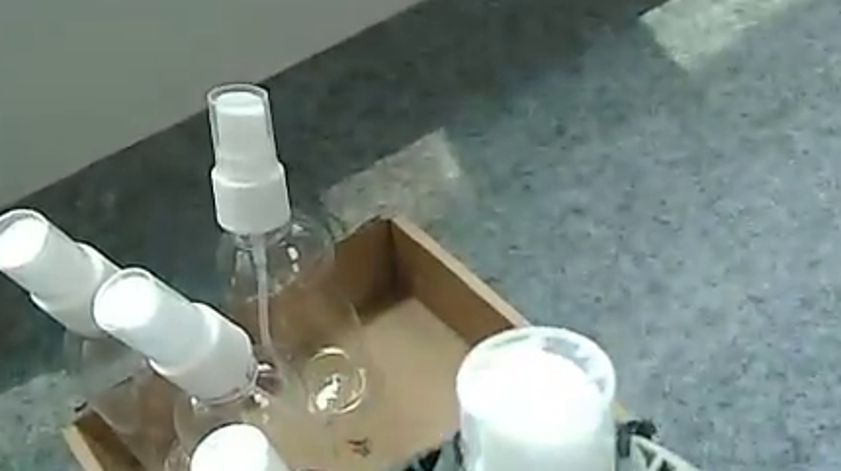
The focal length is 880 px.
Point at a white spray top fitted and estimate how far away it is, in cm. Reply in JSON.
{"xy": [249, 176], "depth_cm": 26.7}
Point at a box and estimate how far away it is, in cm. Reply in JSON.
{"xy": [427, 309], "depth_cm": 38.5}
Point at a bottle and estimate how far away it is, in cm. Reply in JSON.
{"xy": [61, 270], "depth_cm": 23.7}
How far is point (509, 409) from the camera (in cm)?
11.7
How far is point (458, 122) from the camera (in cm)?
46.0
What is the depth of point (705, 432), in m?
0.345
